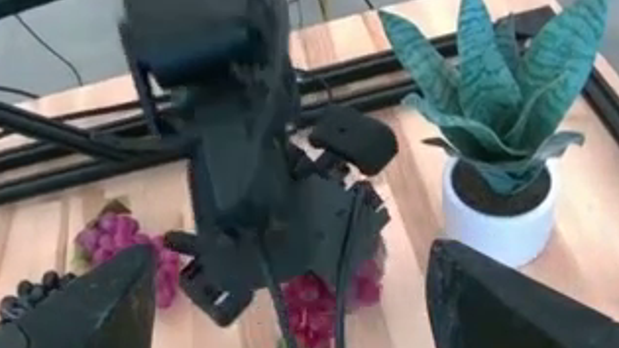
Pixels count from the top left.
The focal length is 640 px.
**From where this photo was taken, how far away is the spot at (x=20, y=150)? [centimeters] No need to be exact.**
76 cm

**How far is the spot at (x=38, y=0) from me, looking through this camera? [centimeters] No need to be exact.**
95 cm

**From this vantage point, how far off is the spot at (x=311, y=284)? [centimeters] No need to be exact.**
50 cm

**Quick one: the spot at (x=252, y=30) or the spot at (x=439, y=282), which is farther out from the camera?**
The spot at (x=252, y=30)

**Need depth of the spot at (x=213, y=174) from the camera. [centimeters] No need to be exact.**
32 cm

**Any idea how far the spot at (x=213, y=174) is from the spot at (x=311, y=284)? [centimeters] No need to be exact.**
21 cm

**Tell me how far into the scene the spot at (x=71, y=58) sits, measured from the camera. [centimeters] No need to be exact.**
222 cm

